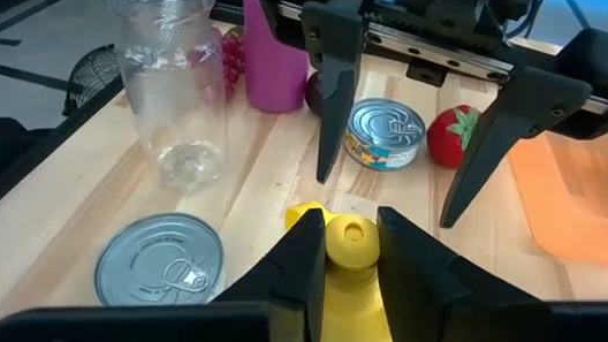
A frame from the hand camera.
The distance from the camera to the point at <358, 326> is 10.7 centimetres.
From the lens, the point at <450, 105> is about 48.6 centimetres away.
Of the point at <62, 126> and the point at <138, 65>, the lower depth value goes to the point at <138, 65>.
In this photo, of the point at <21, 225> and the point at <465, 27>, the one closer to the camera is the point at <465, 27>.
The depth at the point at <469, 150> is 17.4 centimetres.
